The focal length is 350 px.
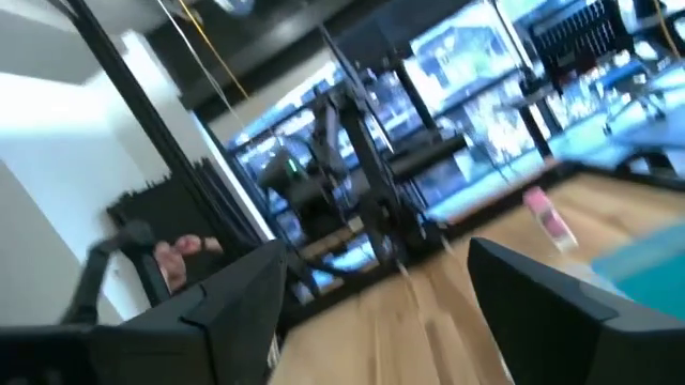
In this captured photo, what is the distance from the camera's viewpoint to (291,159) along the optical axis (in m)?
0.48

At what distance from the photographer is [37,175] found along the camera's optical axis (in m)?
2.00

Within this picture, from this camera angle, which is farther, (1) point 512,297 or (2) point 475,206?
(2) point 475,206

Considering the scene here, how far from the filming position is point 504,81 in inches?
131.05

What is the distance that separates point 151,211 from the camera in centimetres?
176.8

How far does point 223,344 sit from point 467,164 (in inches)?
144.57

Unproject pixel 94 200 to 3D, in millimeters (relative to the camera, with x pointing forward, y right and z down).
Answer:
(2234, -1639, 37)

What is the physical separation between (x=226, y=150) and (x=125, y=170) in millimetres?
864

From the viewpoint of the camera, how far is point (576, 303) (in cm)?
6.5

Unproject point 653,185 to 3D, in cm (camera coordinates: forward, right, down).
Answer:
(53.2, 46.8, -1.4)

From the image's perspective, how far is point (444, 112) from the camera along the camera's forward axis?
136.97 inches

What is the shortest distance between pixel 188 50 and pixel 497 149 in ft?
10.05

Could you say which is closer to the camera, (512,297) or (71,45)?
(512,297)

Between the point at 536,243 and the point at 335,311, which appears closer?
the point at 536,243

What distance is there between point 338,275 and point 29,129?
243.6cm

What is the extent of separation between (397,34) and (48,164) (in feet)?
9.52

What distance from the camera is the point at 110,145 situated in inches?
104.87

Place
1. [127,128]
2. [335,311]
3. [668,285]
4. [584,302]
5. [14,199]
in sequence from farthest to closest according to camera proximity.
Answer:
[127,128]
[14,199]
[335,311]
[668,285]
[584,302]

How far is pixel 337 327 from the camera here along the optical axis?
68.8 centimetres

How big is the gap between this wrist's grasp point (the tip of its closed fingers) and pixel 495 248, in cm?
3.3

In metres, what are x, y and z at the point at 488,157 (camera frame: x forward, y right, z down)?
(3.475, 1.394, -0.369)

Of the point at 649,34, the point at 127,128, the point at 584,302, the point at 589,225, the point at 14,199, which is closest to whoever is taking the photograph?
the point at 584,302

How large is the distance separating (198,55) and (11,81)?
53.61 inches

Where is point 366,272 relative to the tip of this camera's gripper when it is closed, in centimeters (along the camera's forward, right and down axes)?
(67.1, 3.0, 15.4)

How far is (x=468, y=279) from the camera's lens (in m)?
0.59

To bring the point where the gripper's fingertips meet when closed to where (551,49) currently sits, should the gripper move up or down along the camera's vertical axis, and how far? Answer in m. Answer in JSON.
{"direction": "up", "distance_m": 0.897}

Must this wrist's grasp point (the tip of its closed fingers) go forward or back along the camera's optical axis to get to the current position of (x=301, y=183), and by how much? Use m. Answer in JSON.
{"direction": "forward", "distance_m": 0.378}
